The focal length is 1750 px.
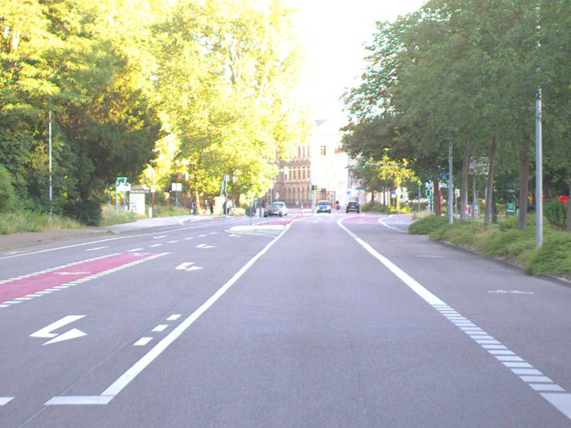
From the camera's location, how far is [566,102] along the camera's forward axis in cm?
4075

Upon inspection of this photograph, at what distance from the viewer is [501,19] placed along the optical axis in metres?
48.4

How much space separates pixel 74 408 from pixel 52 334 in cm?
741

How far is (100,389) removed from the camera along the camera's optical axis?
14.0 meters

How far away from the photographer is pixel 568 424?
11992mm

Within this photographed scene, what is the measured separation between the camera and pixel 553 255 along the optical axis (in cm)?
3883

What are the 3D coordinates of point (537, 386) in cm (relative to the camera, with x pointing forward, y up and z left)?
(1450, -142, -209)

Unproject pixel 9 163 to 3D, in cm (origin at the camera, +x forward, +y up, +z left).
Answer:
(7735, 222, 1207)

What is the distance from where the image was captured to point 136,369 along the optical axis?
15581mm

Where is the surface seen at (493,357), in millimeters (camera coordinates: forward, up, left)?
(17327, -1409, -2064)

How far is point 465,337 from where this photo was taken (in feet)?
65.0

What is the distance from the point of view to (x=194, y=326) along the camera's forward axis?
20.6m

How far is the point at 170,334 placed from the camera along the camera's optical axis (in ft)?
64.7
